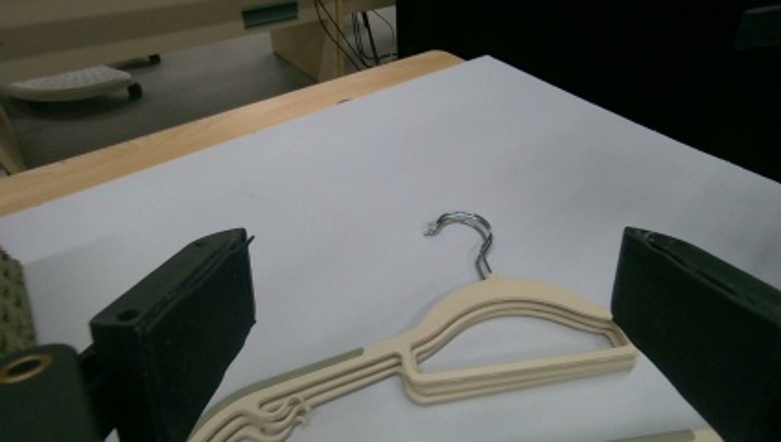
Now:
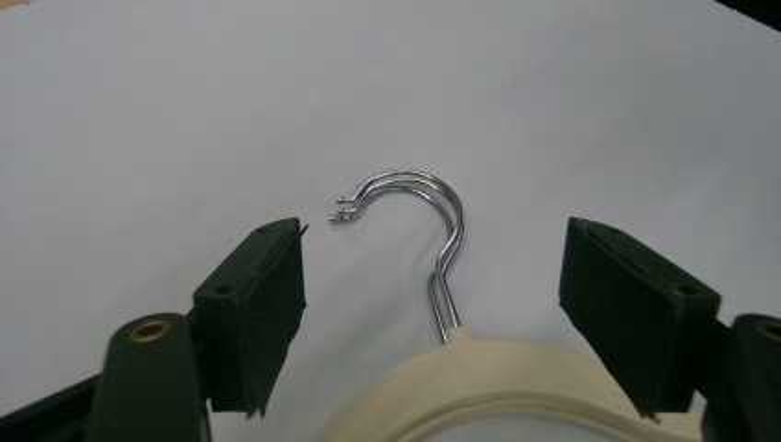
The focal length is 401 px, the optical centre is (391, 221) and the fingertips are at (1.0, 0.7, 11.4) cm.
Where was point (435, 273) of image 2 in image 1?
[479, 257]
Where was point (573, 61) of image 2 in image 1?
[554, 158]
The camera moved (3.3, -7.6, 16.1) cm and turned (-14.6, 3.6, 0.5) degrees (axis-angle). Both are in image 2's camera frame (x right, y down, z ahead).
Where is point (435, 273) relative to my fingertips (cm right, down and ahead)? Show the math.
Same point in image 1: (479, 257)
Lens distortion: small
With the camera's turn undone = (479, 257) rotated by (14.6, -3.6, -0.5) degrees = (453, 154)
Parallax in y = 154 - 273 = -119 px
Pixels from centre = 154 - 221 = -67 px
Depth = (focal length × move down - pixels from centre × move ahead) / parallax = (401 × (-7.6) - (-67) × 16.1) / (-119) = (-3047.6 - (-1078.7)) / (-119) = -1968.9 / (-119) = 16.5 cm
Right of the camera = (x - centre x) × depth / focal length = (435 - 391) × 16.5 / 401 = 1.8 cm
Down from the camera = (y - centre y) × depth / focal length = (273 - 221) × 16.5 / 401 = 2.1 cm
From the fingertips = (right, down, depth) - fingertips = (1.8, 2.1, 16.5) - (1.0, 0.7, 11.4) = (0.8, 1.4, 5.1) cm
Is that point where the fingertips would close? no
